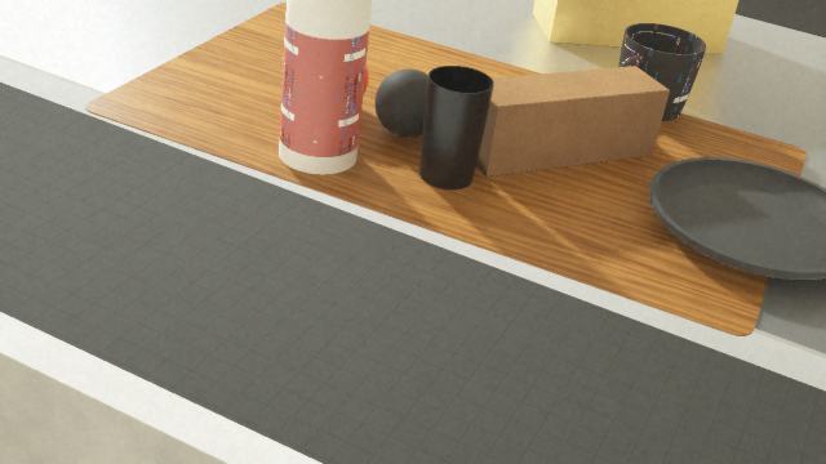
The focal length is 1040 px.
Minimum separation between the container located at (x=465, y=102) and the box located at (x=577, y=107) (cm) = 0.7
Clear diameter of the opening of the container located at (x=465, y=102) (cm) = 4.8
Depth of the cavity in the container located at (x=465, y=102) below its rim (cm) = 8.1
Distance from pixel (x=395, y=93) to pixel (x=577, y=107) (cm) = 14.6
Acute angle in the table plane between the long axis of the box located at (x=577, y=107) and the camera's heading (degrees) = 61
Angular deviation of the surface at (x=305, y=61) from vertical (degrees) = 0
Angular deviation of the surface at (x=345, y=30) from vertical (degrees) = 0
